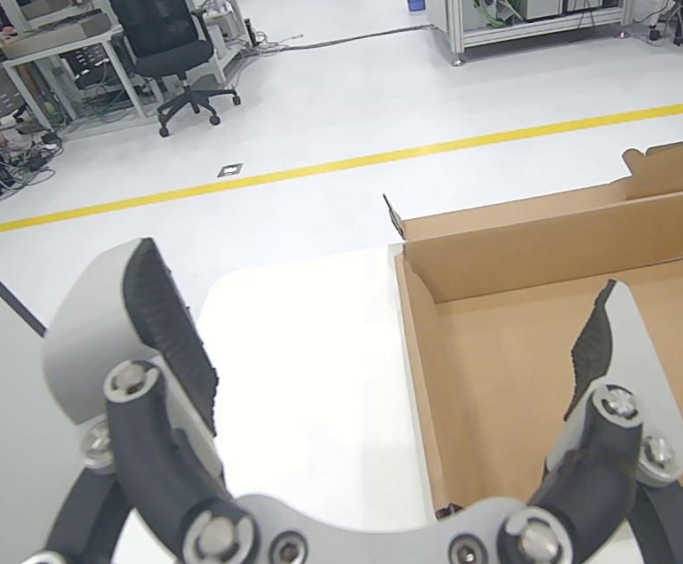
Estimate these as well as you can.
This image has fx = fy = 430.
range point (31, 134) to point (419, 67) (m): 3.3
range point (344, 107) to point (65, 186) (m): 1.9
distance camera to point (307, 103) (m): 2.9
depth reading for point (65, 186) (m): 2.8
estimated depth of point (66, 108) (m): 3.7
